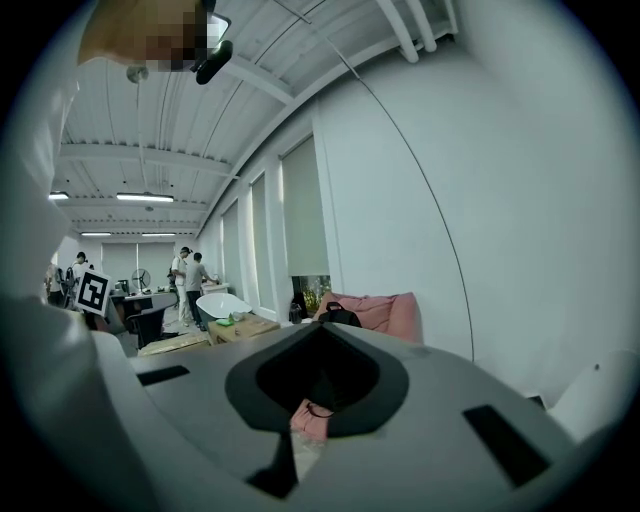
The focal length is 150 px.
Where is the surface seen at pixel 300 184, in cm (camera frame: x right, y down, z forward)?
(-22.5, -76.8, 166.0)

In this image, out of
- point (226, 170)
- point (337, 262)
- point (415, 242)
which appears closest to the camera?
point (415, 242)

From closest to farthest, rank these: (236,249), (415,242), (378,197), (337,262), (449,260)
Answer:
1. (449,260)
2. (415,242)
3. (378,197)
4. (337,262)
5. (236,249)

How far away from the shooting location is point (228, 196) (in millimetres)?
2959

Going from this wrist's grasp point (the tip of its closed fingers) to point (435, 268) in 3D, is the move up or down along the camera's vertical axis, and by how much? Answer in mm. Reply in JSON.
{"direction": "down", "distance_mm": 44}

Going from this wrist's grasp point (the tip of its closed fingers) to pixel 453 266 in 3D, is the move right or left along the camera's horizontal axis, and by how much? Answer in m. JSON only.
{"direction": "right", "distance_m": 0.706}

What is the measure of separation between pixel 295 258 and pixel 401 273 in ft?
3.891

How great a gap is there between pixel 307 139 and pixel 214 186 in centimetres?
263.6

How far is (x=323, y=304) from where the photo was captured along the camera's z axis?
3.544 feet

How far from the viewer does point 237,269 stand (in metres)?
2.995

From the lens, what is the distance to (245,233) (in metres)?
2.431

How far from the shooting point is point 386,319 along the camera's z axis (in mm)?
797

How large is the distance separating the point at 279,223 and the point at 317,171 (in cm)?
76.4

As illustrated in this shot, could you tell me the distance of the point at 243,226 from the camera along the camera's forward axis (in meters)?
2.463

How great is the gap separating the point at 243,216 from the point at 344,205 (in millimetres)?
2087

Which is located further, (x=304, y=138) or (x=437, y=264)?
(x=304, y=138)

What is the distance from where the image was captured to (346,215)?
42.06 inches

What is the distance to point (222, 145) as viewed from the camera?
1813 mm

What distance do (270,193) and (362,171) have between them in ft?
3.999

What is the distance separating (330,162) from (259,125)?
4.531ft

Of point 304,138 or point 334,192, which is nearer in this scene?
point 334,192

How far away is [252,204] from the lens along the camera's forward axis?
2.507 m

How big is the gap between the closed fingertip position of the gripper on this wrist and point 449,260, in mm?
878

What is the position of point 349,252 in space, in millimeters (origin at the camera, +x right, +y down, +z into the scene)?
(211, 13, 1062)

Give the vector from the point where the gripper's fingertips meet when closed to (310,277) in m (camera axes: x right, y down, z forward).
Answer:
(-0.109, 0.275, 1.716)

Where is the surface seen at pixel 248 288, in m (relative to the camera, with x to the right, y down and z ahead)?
(-1.208, 0.640, 2.373)

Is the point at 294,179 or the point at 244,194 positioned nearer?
the point at 294,179
